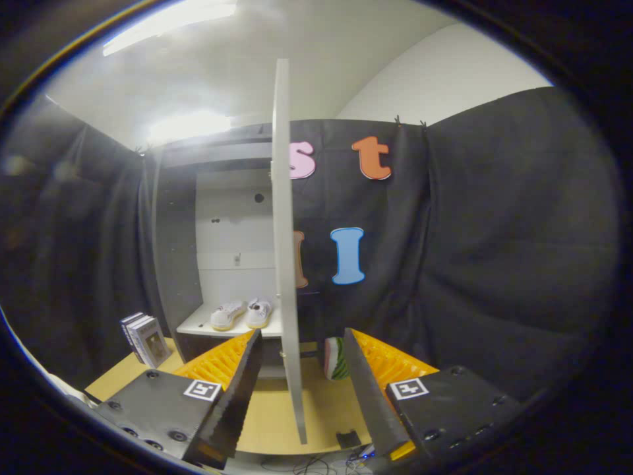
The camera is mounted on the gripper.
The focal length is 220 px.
Measured in 3D, the distance from point [456, 267] to point [372, 256] is 45.5 cm.
Point [326, 251] sits 109.5 cm from the camera.
Point [430, 251] and point [159, 157] differ in depth, and the closer of them is point [159, 157].
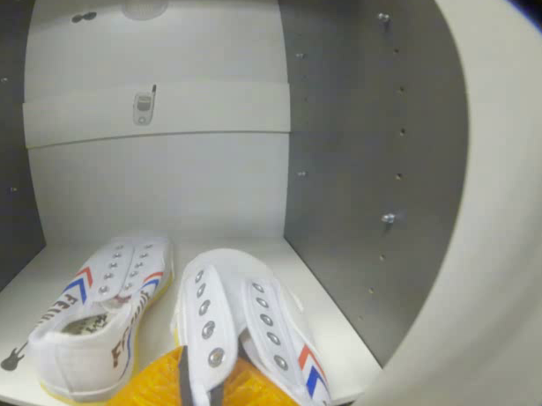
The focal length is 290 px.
Measured in 3D, the distance from point [310, 119] to point [415, 220] is 17.4 cm.
Point [310, 119] sits 28.1 cm from the camera.
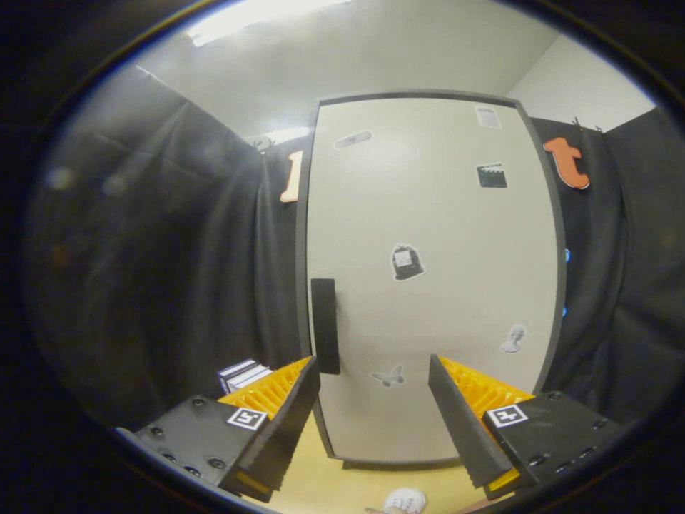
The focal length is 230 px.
Measured in 3D, the distance from point [344, 111] to point [405, 106] is 10.8 cm.
Point [233, 328] sits 84.5 cm from the camera.
